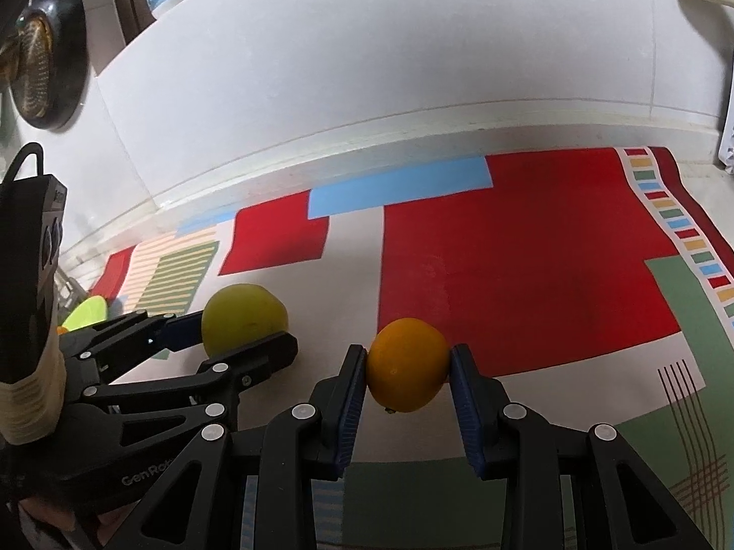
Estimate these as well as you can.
teleop here, will the orange located at x=408, y=364 fit between the pads at 0.01 m open? (Y/N)
N.

dist the colourful mat located at x=530, y=250 to the yellow-green fruit located at x=242, y=316? Use metres.
Around 0.175 m.

